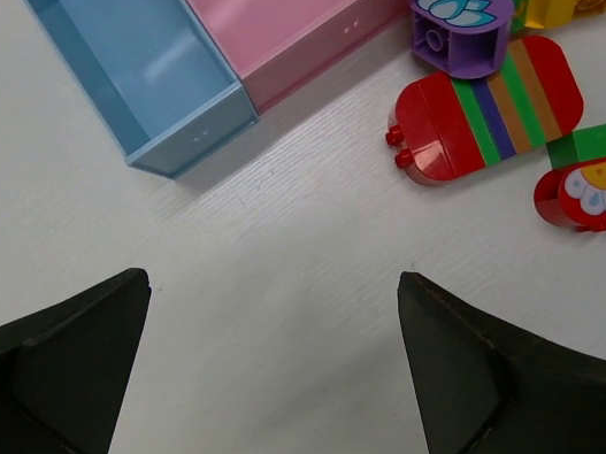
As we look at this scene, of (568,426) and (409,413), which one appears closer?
(568,426)

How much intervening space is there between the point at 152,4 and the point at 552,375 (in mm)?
332

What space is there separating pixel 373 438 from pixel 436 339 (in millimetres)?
223

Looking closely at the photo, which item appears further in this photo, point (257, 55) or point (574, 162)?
point (257, 55)

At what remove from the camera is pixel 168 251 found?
309 mm

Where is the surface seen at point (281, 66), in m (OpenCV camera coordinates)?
(-0.012, -0.089, 0.251)

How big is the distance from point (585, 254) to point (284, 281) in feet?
0.65

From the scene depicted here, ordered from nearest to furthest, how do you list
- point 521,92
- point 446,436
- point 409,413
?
point 446,436 → point 521,92 → point 409,413

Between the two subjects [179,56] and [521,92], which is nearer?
[521,92]

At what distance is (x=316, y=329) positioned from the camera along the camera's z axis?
30.5 cm

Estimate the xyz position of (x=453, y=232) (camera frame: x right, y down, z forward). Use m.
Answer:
(0.100, 0.004, 0.303)

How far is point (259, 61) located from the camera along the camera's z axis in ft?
0.77

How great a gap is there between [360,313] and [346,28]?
0.18 m

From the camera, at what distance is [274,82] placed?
26.8 centimetres

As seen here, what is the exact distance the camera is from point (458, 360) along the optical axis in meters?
0.10

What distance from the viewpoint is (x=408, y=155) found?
27.7cm

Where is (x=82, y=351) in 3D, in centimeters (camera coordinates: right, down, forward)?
(-5.2, 2.9, 10.3)

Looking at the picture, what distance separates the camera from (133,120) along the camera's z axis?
30.1 centimetres

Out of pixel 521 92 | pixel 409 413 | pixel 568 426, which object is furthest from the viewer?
pixel 409 413

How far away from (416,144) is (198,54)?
0.16 metres

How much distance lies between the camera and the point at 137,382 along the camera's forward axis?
1.011 feet

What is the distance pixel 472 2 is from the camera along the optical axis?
0.25 m

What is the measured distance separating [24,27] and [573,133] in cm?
37.4
